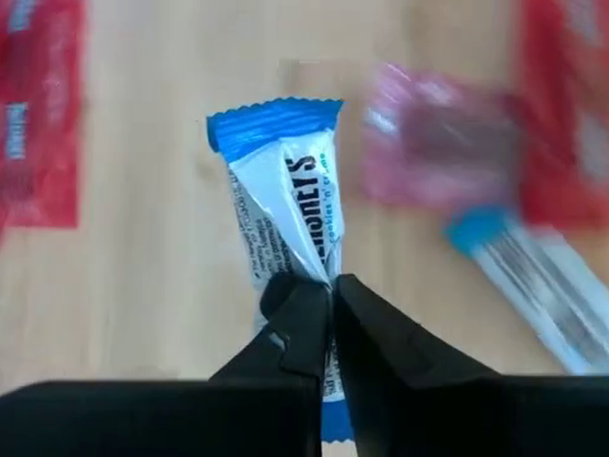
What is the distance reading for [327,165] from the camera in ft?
0.331

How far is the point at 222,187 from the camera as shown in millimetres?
178

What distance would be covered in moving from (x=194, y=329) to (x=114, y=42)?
0.438ft

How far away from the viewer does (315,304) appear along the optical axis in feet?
0.284

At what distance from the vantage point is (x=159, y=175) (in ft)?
0.593

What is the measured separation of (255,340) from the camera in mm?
70

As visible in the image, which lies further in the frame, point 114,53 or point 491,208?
point 114,53

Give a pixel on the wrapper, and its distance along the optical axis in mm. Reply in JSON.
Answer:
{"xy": [300, 259], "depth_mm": 96}

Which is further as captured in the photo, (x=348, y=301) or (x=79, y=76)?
(x=79, y=76)

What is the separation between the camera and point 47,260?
184 millimetres

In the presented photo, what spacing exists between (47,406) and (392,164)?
144 millimetres

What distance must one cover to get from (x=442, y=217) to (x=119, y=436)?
5.99 inches

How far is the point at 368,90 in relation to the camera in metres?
0.173

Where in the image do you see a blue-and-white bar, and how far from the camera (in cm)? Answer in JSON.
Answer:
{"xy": [279, 191], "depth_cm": 9.7}

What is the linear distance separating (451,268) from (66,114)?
180 millimetres

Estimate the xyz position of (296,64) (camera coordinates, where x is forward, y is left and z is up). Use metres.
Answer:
(0.177, 0.004, 0.070)

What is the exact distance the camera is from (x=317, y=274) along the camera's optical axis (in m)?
0.097

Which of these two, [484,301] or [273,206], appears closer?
[273,206]

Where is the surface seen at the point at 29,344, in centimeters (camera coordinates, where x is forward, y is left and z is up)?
(18.4, 12.4, -5.2)
